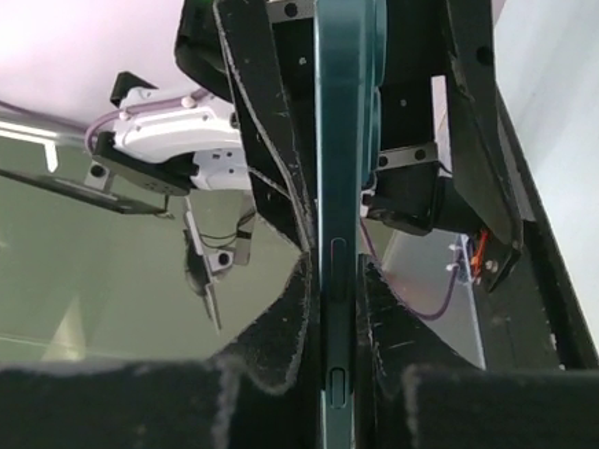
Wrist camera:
From the viewpoint of this photo, pixel x=484, y=201 is 21.3 cm away.
The distance from the camera to pixel x=515, y=235 is 19.4 cm.
The range from the camera to pixel x=57, y=305 is 128.9 cm.
Pixel x=120, y=236 lies at roughly 122.3 cm from the camera.
